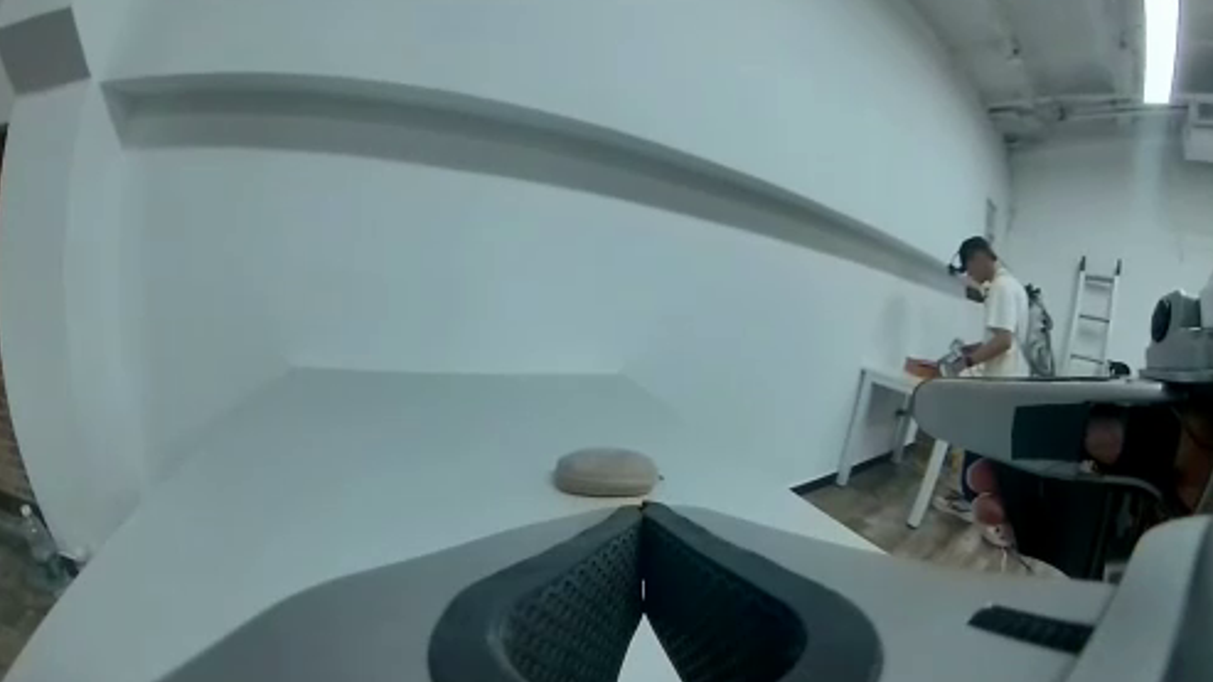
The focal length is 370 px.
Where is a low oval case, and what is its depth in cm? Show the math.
Position in the image: (604, 473)
Endpoints: (552, 472), (658, 472)
Span in the image = 658 − 552 = 106 px
Real span ≈ 18.2 cm
Depth = focal length × real span / span in the image = 370 × 18.2 / 106 = 63.5 cm
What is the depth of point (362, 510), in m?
0.45
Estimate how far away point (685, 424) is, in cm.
93.6
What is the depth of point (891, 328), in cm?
222.1
